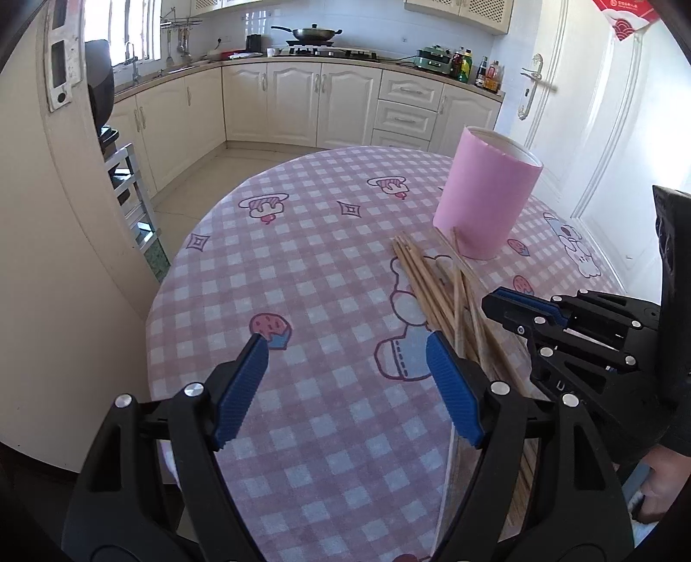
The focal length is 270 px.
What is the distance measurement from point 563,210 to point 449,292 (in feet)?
1.808

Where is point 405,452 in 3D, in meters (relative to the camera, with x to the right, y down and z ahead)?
(0.033, 0.106, 0.122)

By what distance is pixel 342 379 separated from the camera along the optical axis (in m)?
0.151

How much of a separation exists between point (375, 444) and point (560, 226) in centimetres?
40.6

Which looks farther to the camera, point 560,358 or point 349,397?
point 349,397

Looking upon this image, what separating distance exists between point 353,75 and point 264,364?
1823 mm

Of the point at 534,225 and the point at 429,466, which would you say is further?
the point at 534,225

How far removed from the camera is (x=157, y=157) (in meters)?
1.210

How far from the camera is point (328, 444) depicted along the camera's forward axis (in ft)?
0.403

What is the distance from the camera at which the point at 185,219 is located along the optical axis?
4.210ft

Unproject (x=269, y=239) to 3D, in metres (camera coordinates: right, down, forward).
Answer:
(-0.069, -0.024, 0.227)

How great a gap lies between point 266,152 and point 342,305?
2032mm

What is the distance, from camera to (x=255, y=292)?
0.617 ft

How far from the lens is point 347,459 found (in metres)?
0.118

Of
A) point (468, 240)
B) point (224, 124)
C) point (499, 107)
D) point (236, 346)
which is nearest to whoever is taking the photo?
point (236, 346)

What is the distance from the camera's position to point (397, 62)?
1.580 meters

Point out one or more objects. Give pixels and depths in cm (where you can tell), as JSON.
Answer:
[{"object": "white door", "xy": [604, 129]}, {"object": "upright pink cylindrical holder", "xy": [488, 194], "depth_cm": 19.0}]

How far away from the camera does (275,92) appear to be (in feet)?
5.129
